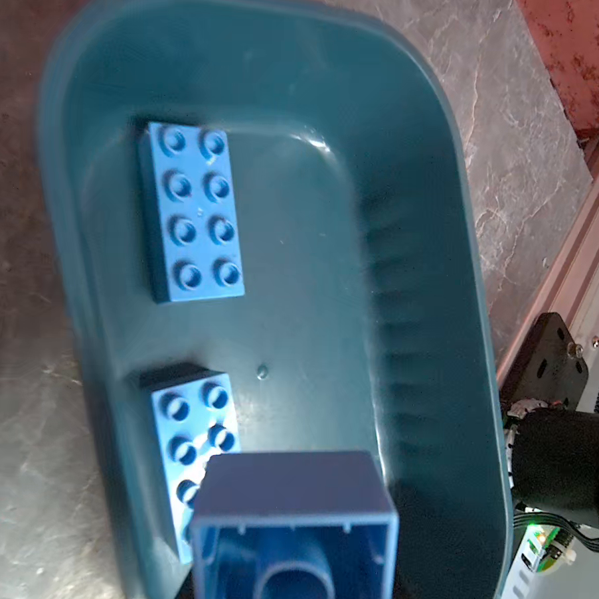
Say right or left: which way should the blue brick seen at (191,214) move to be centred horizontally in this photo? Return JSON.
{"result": "right"}

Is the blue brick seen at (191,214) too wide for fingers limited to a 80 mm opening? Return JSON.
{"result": false}

